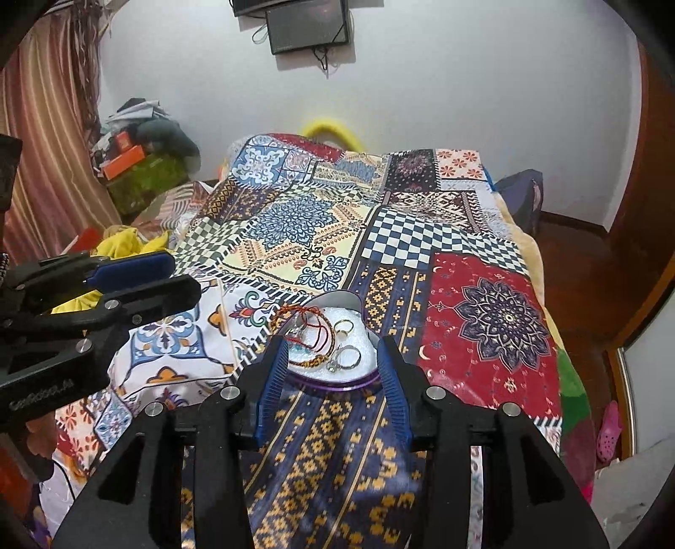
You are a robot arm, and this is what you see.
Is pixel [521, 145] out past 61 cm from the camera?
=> Yes.
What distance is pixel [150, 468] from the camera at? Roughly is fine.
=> 4 cm.
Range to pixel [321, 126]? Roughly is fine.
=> 122 cm.
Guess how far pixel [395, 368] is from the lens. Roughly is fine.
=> 9 cm.
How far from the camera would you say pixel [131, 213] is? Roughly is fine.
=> 133 cm.
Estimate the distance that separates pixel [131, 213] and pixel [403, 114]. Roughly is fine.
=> 175 cm.
